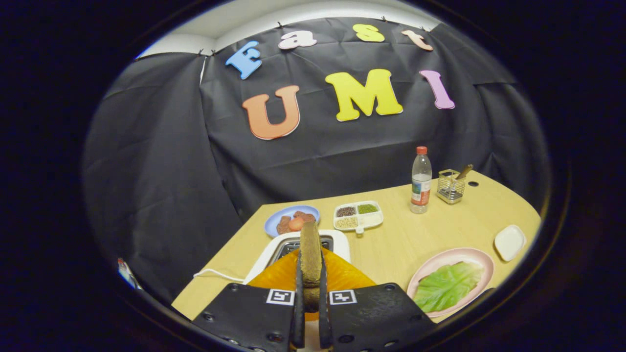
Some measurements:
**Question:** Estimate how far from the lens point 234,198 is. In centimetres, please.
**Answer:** 83.1 centimetres

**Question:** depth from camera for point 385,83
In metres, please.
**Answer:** 0.642 metres

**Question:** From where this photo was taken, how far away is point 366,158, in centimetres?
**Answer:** 77.1 centimetres

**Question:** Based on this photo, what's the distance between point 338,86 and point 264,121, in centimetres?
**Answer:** 44.6 centimetres

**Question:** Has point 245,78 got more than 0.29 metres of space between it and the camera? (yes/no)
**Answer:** yes

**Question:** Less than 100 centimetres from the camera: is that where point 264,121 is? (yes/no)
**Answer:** yes

